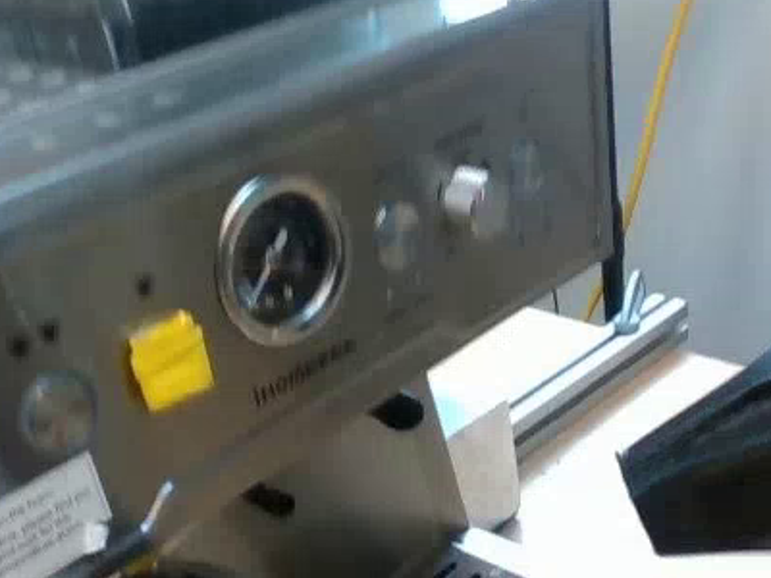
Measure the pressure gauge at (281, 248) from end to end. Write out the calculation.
Physical span ≈ 4.4 cm
Edges: (281, 180), (281, 345)
Apparent span = 345 − 180 = 165 px
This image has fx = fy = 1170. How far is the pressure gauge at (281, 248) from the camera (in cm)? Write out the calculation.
Distance = focal length × physical span / apparent span = 1170 × 4.4 / 165 = 31.2 cm
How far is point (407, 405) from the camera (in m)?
0.444
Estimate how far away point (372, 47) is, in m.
0.326
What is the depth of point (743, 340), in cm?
159.4
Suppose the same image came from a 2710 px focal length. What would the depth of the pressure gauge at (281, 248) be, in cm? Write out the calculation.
Distance = focal length × physical span / apparent span = 2710 × 4.4 / 165 = 72.3 cm
